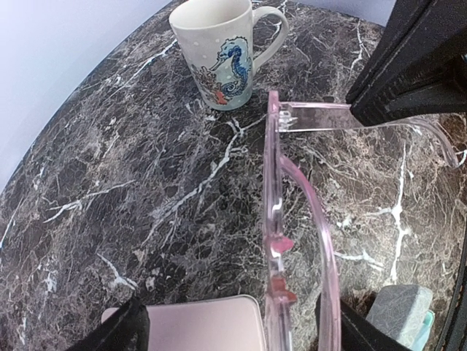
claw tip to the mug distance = 23 cm
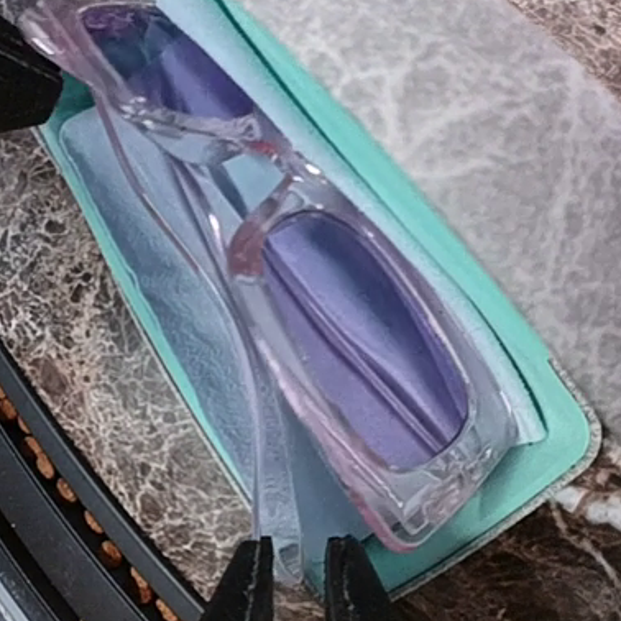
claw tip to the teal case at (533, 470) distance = 5 cm
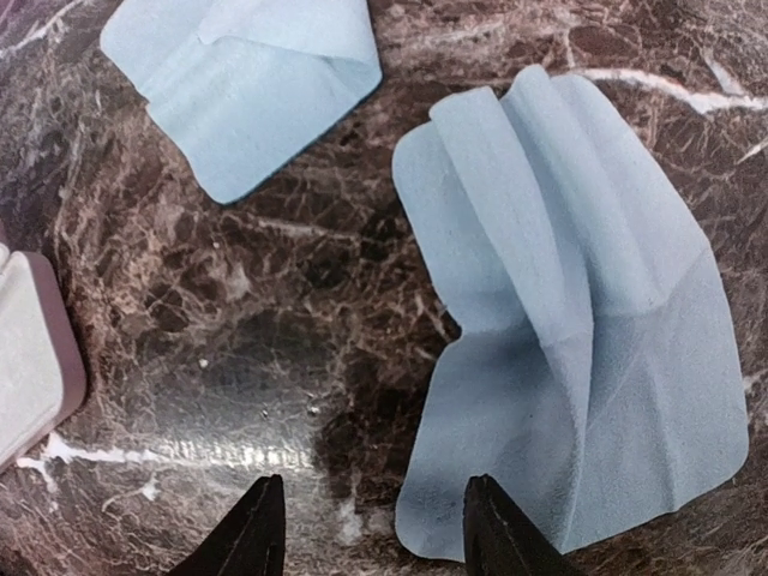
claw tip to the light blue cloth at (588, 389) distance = 6 cm
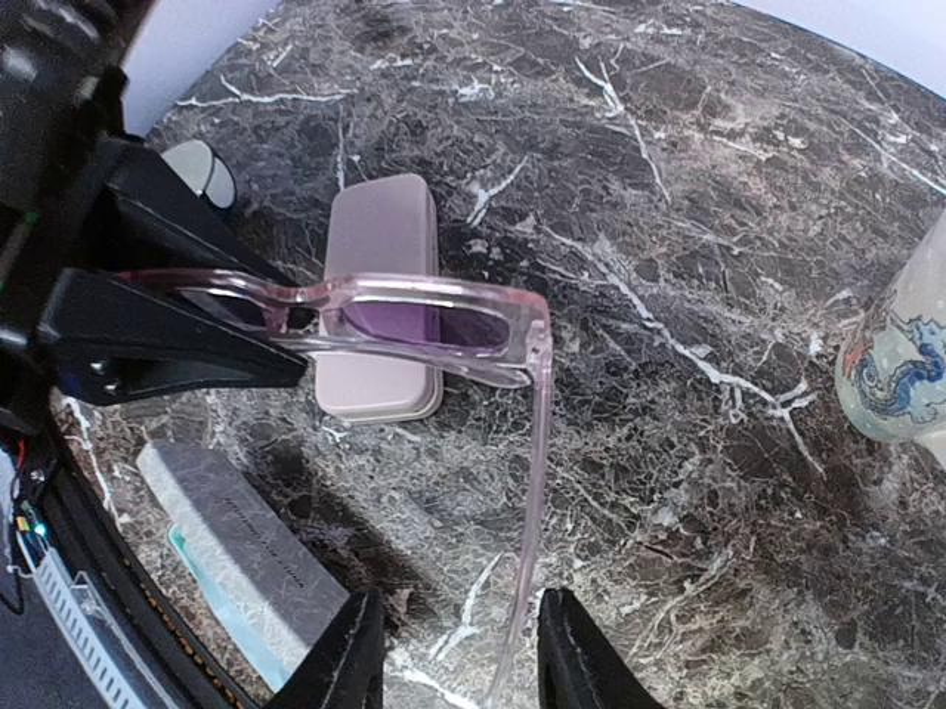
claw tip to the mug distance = 22 cm
